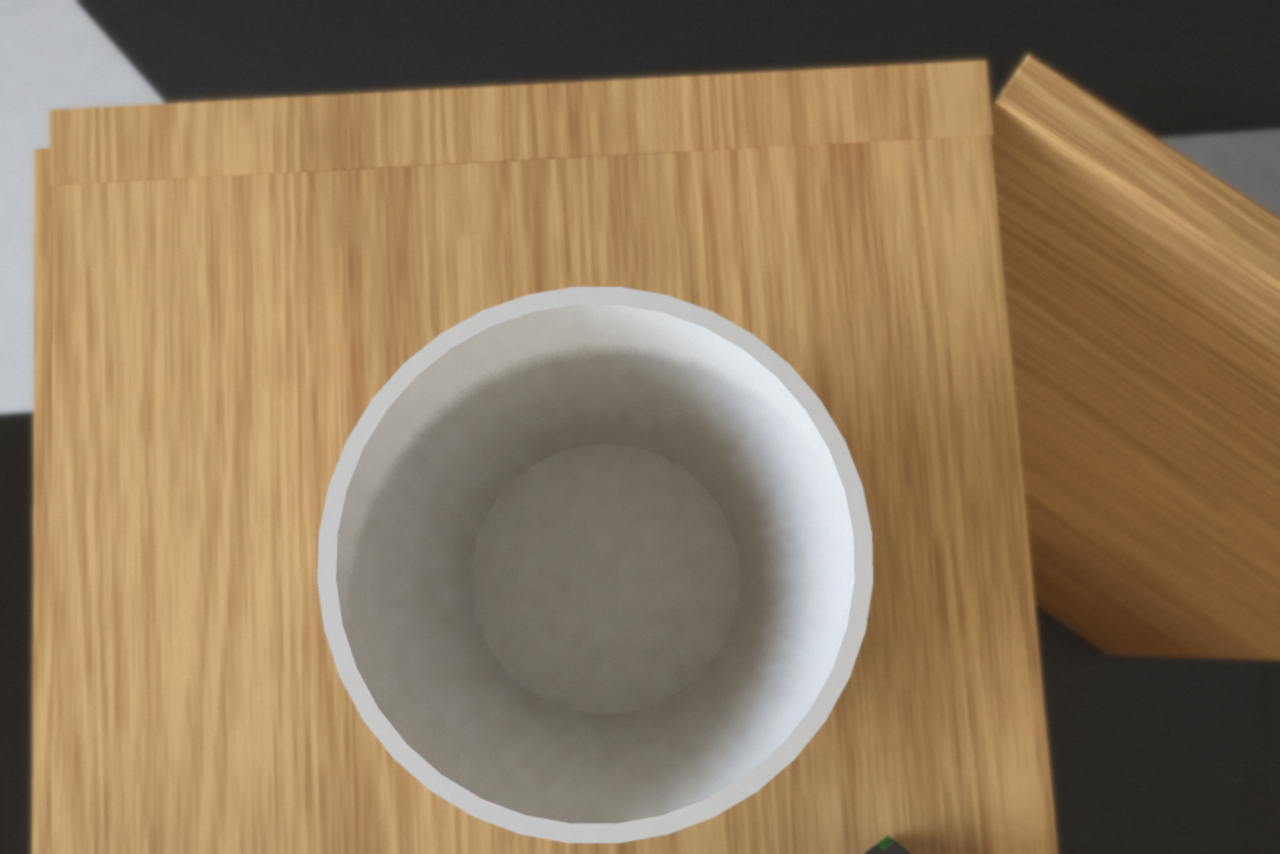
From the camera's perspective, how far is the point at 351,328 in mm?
321

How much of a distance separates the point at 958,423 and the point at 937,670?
0.053 m

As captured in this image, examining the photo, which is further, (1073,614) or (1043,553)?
(1073,614)

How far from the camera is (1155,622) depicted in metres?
0.675

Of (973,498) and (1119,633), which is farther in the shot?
(1119,633)

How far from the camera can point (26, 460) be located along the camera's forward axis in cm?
83.1

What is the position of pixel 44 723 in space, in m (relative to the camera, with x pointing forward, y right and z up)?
(0.308, -0.125, -0.062)

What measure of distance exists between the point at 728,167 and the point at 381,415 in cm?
12.0

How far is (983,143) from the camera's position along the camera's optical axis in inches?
12.87

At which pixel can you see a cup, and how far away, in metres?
[595, 565], 0.309 metres

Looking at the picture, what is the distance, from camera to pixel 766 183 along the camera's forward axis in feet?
1.068

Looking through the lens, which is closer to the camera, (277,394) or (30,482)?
(277,394)

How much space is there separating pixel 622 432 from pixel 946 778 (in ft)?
0.325

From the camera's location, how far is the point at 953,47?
49.77 inches

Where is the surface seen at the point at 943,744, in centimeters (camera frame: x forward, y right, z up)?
(30.8, 6.4, -6.7)

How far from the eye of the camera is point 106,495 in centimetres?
31.5

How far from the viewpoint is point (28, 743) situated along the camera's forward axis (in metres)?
0.808

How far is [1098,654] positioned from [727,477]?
1.918 ft
